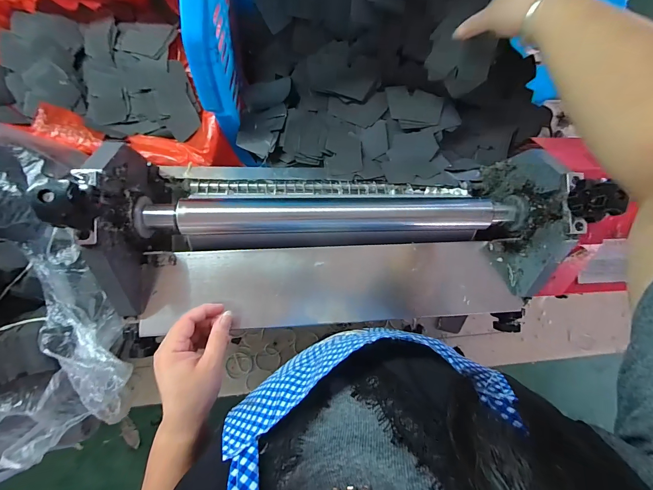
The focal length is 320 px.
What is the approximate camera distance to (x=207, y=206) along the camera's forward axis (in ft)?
1.238

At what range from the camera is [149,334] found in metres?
0.387

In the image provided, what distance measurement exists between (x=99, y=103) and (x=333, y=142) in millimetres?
404

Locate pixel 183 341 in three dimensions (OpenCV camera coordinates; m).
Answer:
(-0.149, 0.100, 0.331)

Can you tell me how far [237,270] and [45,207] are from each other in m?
0.207

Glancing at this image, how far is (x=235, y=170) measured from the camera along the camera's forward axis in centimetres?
46.1

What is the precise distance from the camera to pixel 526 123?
544mm

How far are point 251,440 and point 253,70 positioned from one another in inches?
20.53

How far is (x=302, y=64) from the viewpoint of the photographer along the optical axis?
1.581ft

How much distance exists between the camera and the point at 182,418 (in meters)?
0.312

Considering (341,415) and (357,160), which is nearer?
(341,415)

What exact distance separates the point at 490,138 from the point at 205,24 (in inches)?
18.61

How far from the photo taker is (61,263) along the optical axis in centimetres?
35.4

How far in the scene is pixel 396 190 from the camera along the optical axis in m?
0.461

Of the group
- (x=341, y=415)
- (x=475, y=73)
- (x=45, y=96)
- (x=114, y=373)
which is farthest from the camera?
(x=45, y=96)

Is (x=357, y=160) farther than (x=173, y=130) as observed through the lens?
No

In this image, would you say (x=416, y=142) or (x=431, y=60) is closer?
(x=431, y=60)

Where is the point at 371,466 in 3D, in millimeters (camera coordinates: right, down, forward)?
(27, 136, 195)

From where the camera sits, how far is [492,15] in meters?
0.334

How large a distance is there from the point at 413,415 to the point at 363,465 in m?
0.043

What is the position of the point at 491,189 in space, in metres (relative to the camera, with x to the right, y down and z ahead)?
(0.250, -0.084, 0.481)

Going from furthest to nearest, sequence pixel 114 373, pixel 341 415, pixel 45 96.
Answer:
pixel 45 96 → pixel 114 373 → pixel 341 415

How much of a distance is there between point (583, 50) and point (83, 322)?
56.2 centimetres
